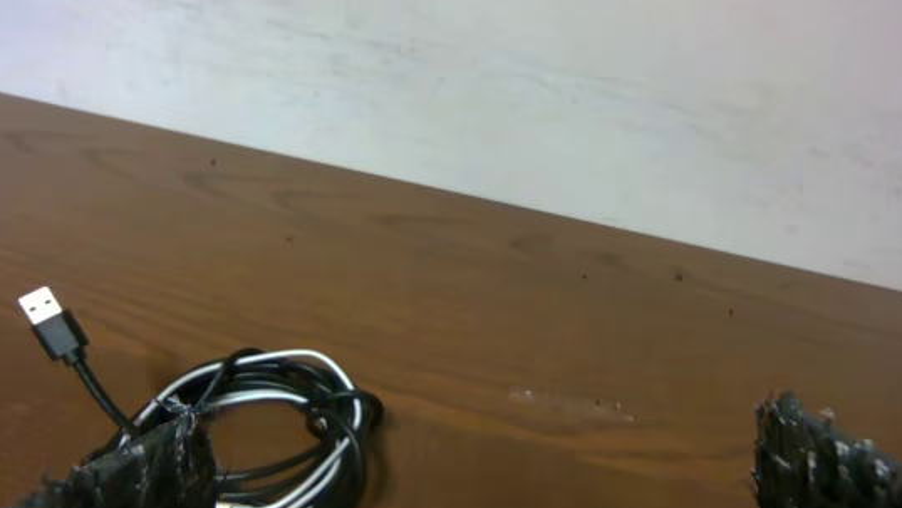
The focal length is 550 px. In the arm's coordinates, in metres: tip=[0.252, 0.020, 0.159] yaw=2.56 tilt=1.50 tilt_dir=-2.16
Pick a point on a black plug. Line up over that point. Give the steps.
Black plug: at (46, 319)
Spot straight below the gripper: below the image
Offset right in the image ≈ -0.178 m
Offset up in the image ≈ 0.128 m
Image right, in the arm's axes = (cos(yaw), sin(yaw)) = (cos(2.56), sin(2.56)) = (-0.836, 0.549)
Image up, in the arm's axes = (-sin(yaw), cos(yaw)) = (-0.549, -0.836)
Move = offset right × image right + offset up × image up = -0.178 × (-0.836, 0.549) + 0.128 × (-0.549, -0.836) = (0.079, -0.205) m
Goal = tip + move = (0.252, 0.020) + (0.079, -0.205) = (0.331, -0.185) m
Distance to move = √(0.079² + (-0.205)²) = 0.220 m
Lined up to begin with (within 0.02 m)? 0.220 ≥ 0.02, so no
